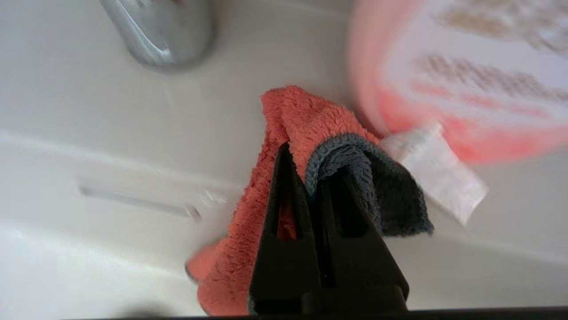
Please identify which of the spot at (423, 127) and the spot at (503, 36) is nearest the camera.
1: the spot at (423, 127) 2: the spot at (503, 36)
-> 2
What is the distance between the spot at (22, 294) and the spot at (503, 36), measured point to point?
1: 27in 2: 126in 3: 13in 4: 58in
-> 3
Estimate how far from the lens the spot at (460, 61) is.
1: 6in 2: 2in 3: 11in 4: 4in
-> 4
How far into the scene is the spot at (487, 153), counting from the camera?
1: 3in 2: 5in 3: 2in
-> 2
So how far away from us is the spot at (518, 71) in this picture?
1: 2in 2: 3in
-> 2
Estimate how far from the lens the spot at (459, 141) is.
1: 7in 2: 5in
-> 2
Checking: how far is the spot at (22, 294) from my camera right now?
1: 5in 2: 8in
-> 2
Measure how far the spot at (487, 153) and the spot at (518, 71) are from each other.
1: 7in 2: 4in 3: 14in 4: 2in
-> 4
